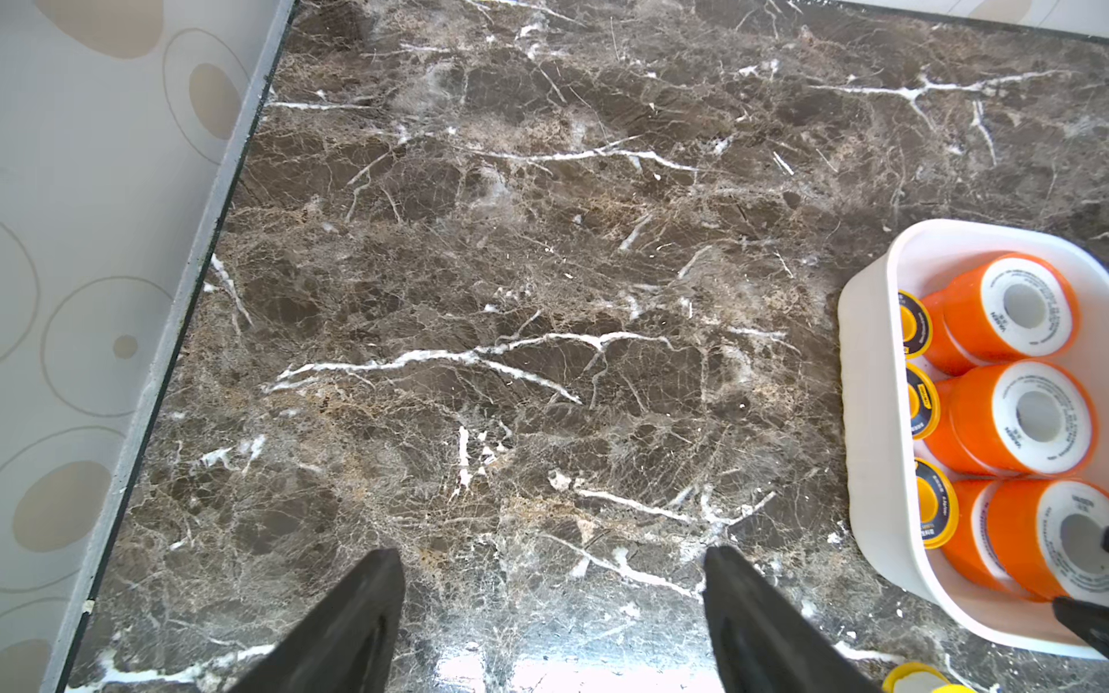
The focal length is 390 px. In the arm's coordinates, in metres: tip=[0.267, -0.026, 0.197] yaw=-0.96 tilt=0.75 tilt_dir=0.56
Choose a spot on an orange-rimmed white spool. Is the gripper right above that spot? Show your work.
Orange-rimmed white spool: at (1011, 304)
Where the gripper would land: (538, 498)
Offset right in the image ≈ 0.335 m
Offset up in the image ≈ 0.122 m
Image right, in the arm's axes = (cos(yaw), sin(yaw)) = (cos(-0.96), sin(-0.96)) = (0.574, -0.819)
Image up, in the arm's axes = (-sin(yaw), cos(yaw)) = (0.819, 0.574)
Move = offset right * image right + offset up * image up = 0.335 * (0.574, -0.819) + 0.122 * (0.819, 0.574) = (0.292, -0.204) m
Goal = tip + move = (0.267, -0.026) + (0.292, -0.204) = (0.559, -0.230) m
Distance to move = sqrt(0.292^2 + (-0.204)^2) = 0.356 m
Lined up (within 0.02 m)? 0.356 >= 0.02, so no
